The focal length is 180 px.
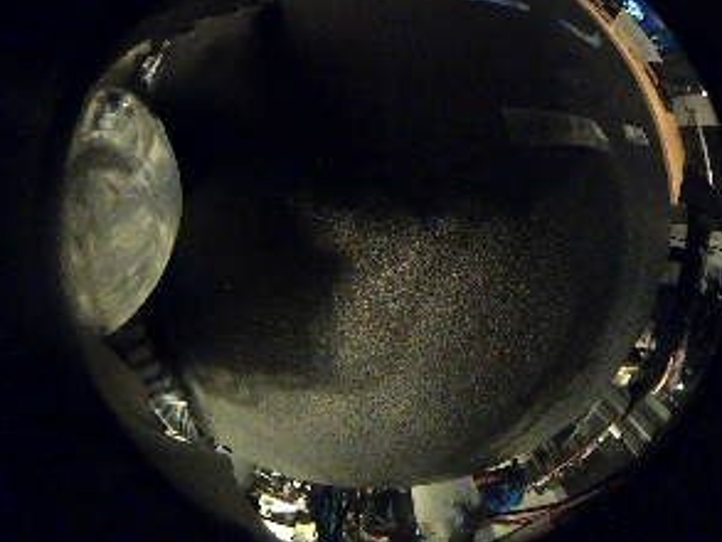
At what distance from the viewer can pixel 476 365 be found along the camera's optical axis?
0.044m

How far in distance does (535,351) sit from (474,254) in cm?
4.2

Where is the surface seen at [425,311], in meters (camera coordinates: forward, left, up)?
(0.041, -0.014, -0.010)

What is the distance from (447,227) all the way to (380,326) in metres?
0.027

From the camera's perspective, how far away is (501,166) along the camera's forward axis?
0.100 feet

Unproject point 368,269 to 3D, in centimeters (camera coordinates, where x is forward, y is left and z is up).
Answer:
(4.1, -0.2, 0.0)

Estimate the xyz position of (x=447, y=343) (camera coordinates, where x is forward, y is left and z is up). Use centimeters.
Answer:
(4.3, -2.1, -1.9)

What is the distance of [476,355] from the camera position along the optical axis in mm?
43

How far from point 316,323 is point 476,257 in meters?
0.041

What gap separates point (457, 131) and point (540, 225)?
1.26 inches

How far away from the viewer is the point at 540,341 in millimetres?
39

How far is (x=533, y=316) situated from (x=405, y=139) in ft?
0.190

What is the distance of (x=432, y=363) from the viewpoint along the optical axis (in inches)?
1.78

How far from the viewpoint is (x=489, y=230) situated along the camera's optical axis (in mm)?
34

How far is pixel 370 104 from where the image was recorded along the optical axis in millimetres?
32

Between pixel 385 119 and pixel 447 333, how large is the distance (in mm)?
53

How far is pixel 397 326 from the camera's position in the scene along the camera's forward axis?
0.043 meters

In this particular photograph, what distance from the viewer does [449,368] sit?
45 millimetres
